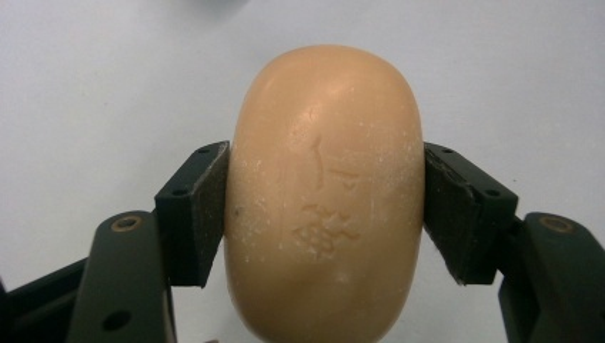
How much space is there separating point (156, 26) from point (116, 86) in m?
0.046

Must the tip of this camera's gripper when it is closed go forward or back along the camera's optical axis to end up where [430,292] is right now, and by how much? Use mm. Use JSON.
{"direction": "forward", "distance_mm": 63}

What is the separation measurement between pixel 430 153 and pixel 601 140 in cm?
16.0

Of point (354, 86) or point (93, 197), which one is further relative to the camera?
point (93, 197)

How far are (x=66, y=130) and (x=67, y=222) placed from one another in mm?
56

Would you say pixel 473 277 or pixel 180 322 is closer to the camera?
pixel 473 277

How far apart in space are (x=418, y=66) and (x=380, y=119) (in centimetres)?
13.0

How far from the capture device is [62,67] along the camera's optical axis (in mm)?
194

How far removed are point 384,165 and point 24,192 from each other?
213 mm

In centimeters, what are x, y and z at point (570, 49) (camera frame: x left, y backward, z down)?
(-16.6, -19.1, -7.6)

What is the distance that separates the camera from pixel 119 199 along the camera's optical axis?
18.1cm

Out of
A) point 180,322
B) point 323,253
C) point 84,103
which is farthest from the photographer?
point 84,103

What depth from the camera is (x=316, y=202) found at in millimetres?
77

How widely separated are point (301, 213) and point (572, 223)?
6.3 cm

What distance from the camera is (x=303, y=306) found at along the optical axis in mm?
79

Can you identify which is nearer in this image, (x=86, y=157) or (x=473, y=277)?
(x=473, y=277)

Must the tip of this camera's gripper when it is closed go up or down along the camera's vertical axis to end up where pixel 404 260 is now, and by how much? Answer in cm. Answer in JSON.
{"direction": "down", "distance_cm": 2.9}

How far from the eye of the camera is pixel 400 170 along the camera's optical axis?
0.271 feet

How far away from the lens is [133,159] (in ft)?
0.605

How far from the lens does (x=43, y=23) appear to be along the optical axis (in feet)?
0.654

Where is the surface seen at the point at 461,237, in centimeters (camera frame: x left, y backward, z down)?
(-4.0, -7.7, 1.7)

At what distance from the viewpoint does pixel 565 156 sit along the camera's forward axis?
0.592ft

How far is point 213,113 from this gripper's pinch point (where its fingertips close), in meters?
0.104

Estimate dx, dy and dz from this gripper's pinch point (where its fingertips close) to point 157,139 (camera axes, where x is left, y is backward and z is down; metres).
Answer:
(0.092, -0.078, -0.015)

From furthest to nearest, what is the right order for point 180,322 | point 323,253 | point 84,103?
point 84,103 → point 180,322 → point 323,253

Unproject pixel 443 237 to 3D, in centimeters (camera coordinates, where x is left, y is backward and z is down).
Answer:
(-3.9, -8.6, 1.8)

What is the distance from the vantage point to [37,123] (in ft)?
0.620
